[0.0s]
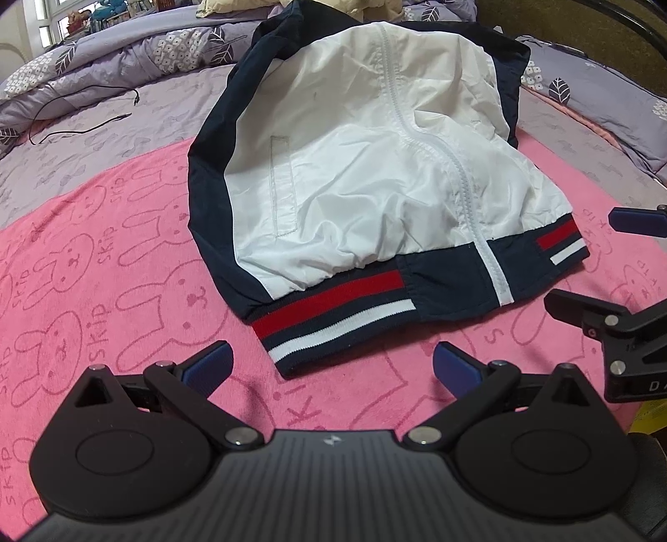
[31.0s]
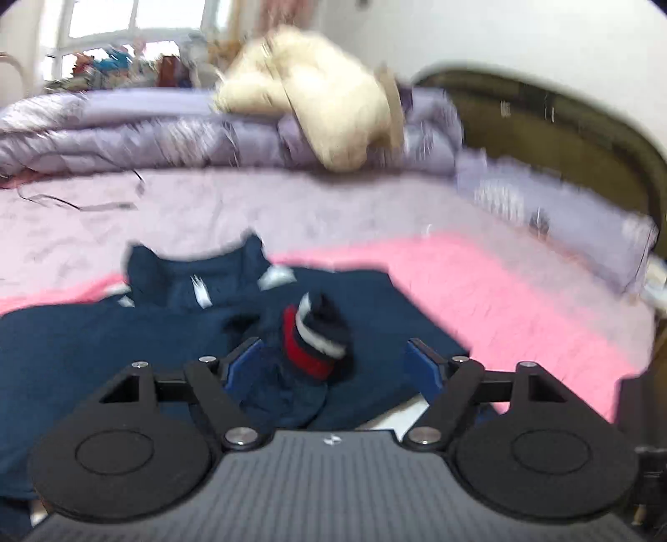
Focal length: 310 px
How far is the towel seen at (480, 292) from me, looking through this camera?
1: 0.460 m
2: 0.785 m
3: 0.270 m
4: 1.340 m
1
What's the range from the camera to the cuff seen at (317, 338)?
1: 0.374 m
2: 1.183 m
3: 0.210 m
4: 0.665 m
3
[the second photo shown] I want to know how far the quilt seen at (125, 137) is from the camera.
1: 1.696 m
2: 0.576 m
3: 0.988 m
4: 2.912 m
2
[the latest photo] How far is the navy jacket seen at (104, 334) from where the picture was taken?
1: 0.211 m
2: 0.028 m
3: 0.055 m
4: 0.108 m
1
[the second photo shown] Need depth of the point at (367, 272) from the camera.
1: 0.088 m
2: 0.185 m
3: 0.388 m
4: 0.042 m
3
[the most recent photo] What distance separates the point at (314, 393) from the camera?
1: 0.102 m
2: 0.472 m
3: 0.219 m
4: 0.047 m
3
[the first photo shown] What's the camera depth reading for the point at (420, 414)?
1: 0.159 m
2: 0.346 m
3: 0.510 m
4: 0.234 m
1
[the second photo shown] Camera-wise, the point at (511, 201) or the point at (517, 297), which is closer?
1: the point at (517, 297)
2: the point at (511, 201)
1
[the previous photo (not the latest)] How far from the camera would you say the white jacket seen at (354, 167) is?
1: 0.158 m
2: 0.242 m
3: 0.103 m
2
